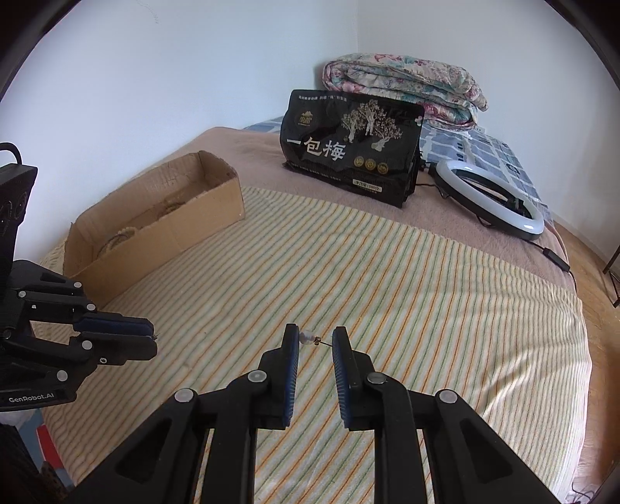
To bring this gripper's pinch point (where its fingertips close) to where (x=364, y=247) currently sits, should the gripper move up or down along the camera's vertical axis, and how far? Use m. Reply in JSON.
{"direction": "up", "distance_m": 0.061}

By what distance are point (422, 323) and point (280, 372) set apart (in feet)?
0.52

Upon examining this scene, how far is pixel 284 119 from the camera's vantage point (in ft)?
1.17

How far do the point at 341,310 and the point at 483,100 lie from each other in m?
1.06

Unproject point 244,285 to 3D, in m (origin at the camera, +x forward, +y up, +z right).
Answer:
(0.228, -0.016, -0.066)

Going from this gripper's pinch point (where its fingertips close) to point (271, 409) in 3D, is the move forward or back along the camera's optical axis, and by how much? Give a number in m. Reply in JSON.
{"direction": "back", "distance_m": 0.063}

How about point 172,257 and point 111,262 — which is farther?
point 172,257

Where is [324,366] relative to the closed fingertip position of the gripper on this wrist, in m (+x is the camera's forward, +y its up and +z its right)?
(0.046, -0.039, 0.008)

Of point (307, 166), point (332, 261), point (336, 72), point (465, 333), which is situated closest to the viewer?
point (465, 333)

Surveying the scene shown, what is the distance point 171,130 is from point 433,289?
28.52 inches

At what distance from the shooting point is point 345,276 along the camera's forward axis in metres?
0.23

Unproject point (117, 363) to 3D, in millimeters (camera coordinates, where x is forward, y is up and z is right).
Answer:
(100, -56, -116)

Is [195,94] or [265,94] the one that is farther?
[265,94]

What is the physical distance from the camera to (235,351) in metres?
0.18

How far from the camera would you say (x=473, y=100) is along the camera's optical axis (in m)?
0.60

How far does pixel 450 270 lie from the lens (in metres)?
0.24

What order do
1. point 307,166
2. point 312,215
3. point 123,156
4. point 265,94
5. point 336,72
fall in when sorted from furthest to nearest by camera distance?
point 336,72
point 265,94
point 123,156
point 307,166
point 312,215

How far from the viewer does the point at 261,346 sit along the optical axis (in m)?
0.19

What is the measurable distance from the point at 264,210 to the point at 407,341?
0.792ft

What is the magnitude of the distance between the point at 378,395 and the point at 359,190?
32.2cm

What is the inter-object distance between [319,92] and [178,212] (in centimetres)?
28.7

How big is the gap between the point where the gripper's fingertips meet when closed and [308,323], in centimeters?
7.1

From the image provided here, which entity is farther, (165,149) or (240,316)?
(165,149)

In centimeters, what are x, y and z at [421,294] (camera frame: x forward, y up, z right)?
(21.4, -2.4, 10.6)

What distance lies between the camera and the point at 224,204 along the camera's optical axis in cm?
26.8

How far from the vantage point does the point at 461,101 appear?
0.64 metres

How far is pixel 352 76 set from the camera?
31.75 inches
